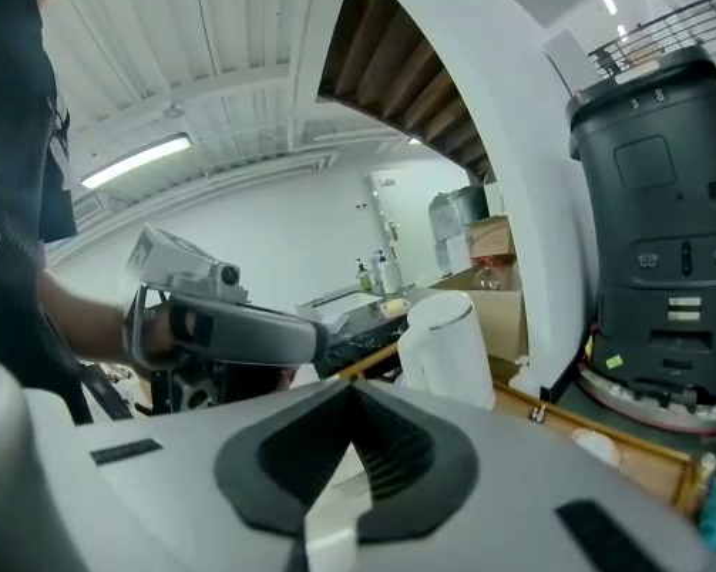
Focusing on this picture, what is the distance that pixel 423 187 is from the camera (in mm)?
3472

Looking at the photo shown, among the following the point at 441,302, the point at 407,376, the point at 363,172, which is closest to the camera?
the point at 407,376

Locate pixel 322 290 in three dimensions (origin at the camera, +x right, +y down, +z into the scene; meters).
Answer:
(-0.519, 0.074, 3.110)

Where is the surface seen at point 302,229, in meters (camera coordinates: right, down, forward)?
(-0.808, -0.815, 3.015)

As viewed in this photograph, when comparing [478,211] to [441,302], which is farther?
[478,211]

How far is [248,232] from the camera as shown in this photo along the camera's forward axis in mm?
2816

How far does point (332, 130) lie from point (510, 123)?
2.573 meters

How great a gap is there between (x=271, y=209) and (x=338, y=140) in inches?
53.00

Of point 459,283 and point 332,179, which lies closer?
point 459,283

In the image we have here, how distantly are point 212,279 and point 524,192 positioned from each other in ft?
2.488

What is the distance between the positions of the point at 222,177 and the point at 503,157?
2.927m

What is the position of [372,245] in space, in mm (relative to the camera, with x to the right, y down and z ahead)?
(218, -627, 3282)

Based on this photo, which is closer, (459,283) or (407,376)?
(407,376)

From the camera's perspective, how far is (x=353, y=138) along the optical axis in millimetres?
2529

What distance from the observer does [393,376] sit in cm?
60.8

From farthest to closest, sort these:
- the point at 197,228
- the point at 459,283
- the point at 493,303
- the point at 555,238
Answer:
the point at 197,228
the point at 459,283
the point at 493,303
the point at 555,238

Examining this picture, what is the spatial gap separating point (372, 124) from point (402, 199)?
4.260 ft

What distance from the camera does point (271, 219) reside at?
289.5 centimetres

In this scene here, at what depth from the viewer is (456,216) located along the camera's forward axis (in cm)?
171.1

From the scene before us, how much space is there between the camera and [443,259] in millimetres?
1979

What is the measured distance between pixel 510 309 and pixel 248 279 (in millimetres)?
3003

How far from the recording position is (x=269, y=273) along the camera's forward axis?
2910mm

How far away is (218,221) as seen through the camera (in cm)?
268.4
